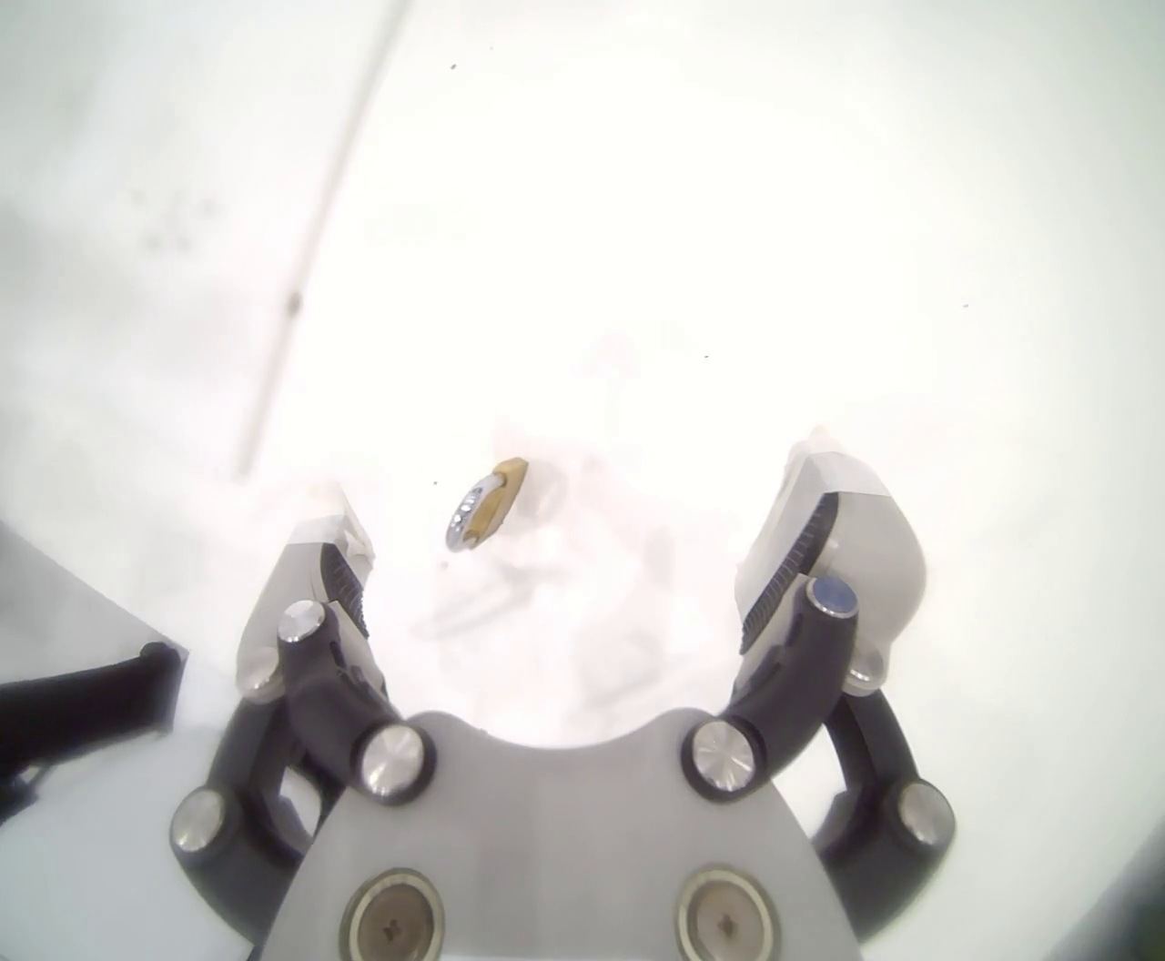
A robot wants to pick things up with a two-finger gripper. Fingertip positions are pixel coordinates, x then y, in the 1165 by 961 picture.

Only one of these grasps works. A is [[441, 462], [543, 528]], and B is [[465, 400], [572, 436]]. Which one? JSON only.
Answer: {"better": "A", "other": "misses"}

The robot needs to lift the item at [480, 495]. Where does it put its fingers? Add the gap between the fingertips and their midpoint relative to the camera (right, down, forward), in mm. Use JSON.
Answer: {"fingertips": [[456, 491], [519, 516]], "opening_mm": 32, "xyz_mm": [-39, 21, 208]}

